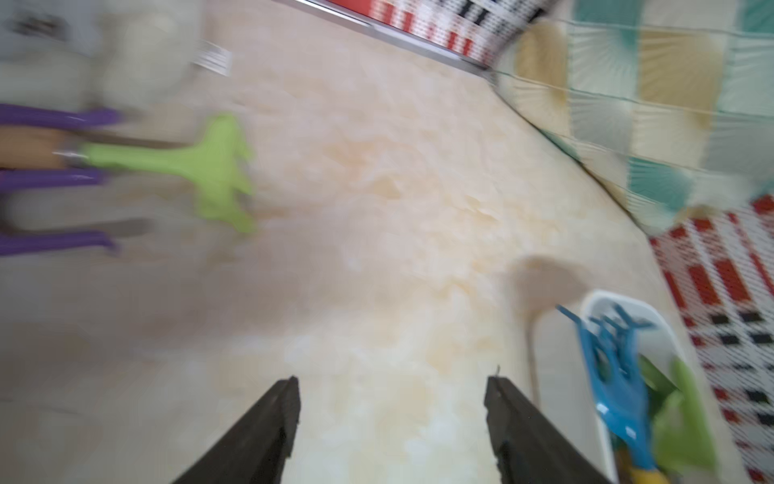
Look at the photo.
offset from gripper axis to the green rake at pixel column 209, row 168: 11.5 centimetres to the left / 4.8 centimetres up
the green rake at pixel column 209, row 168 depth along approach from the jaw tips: 11.0 centimetres
